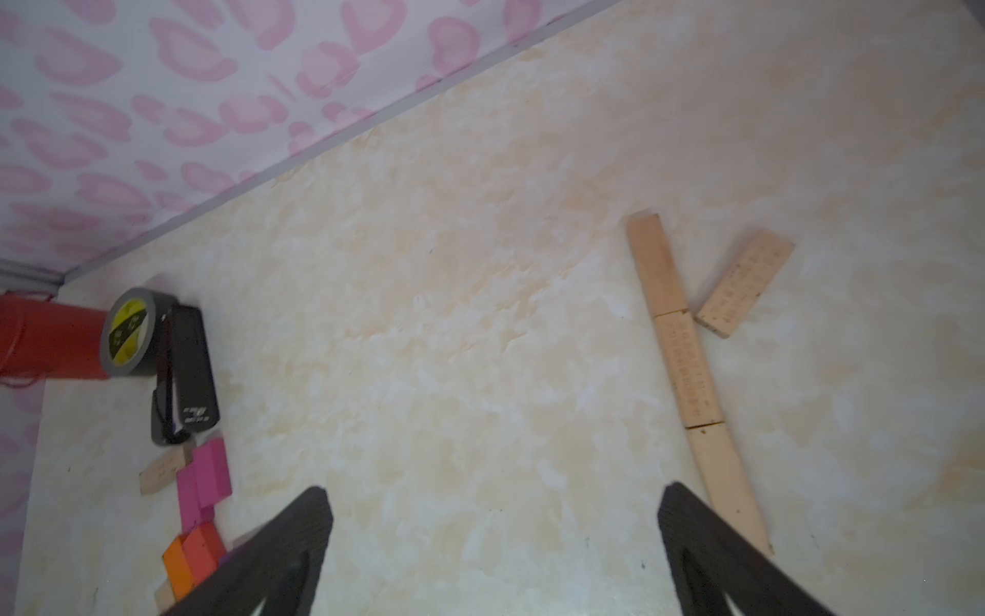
which one closer to camera, the orange block at (203,546) or the plain wood building block at (764,255)?
1. the plain wood building block
2. the orange block
1. the plain wood building block
